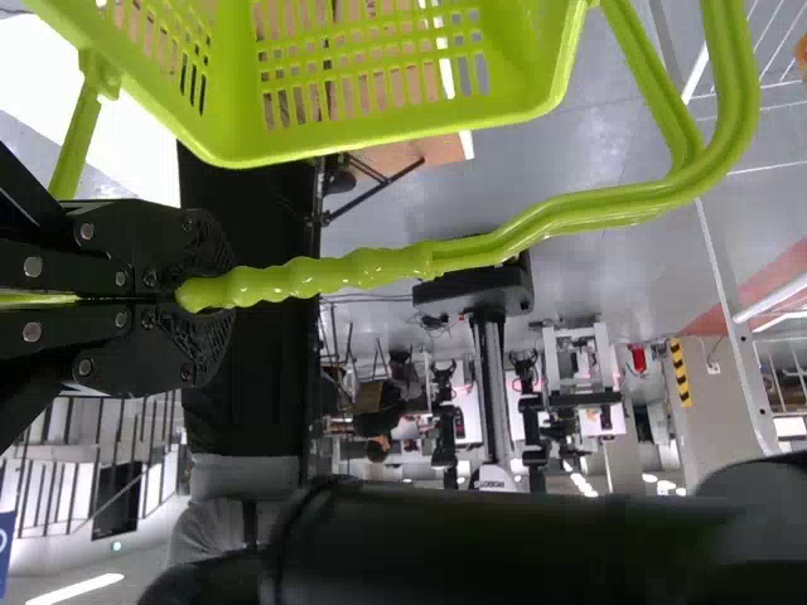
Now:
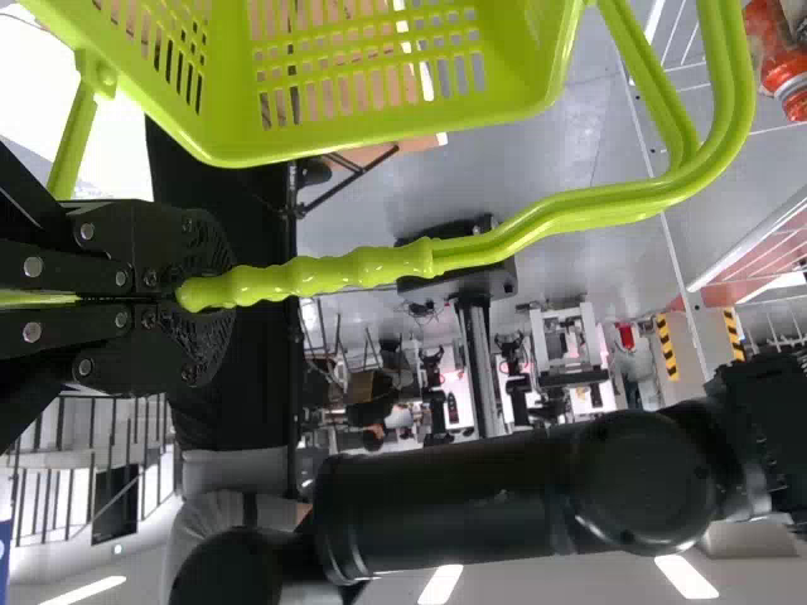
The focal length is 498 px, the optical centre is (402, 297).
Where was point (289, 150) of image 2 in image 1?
moved
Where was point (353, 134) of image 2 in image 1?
moved
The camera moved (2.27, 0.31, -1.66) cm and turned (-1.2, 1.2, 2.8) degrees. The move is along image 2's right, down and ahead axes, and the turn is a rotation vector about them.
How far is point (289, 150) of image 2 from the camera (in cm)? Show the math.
Match in image 1: it moved, so can't triangulate
Estimated depth ~ 34.2 cm
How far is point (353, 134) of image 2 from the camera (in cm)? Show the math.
Match in image 1: it moved, so can't triangulate
Estimated depth ~ 34.1 cm
